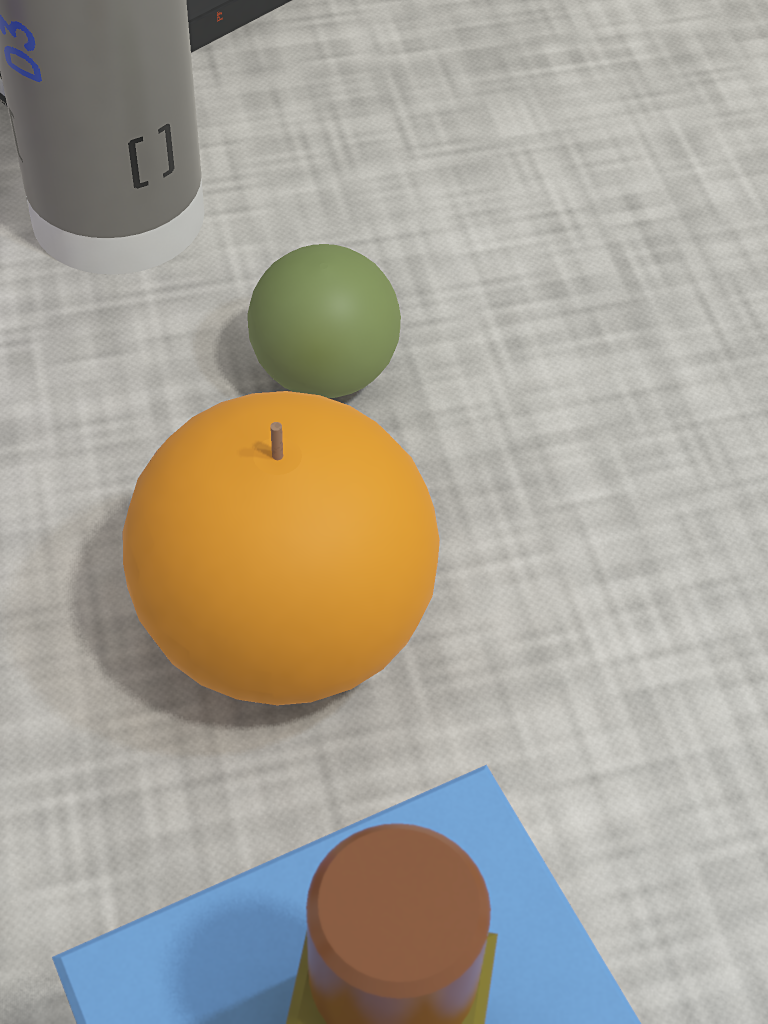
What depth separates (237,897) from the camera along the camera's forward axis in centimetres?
22.7

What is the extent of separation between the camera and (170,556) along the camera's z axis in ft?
1.15

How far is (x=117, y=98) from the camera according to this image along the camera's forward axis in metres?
0.43

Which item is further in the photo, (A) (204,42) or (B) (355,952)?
(A) (204,42)

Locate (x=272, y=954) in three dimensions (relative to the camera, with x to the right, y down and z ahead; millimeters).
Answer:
(-16, 62, 222)

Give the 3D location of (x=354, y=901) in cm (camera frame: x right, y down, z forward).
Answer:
(-0.3, 4.4, 17.9)

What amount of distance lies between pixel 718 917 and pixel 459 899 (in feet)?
0.66

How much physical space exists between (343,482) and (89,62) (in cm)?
15.0

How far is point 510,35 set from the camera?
560 millimetres

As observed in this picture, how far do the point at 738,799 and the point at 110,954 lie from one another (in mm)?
201

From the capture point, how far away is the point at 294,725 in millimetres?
390

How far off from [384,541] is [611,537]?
0.318 feet

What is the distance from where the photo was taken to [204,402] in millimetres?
453

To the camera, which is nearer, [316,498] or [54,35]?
[316,498]

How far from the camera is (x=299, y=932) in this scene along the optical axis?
22.4 centimetres

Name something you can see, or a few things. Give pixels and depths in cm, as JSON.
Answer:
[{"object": "cylinder", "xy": [396, 928], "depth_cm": 17.7}]

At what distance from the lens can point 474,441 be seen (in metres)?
0.45

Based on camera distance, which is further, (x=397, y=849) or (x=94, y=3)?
(x=94, y=3)
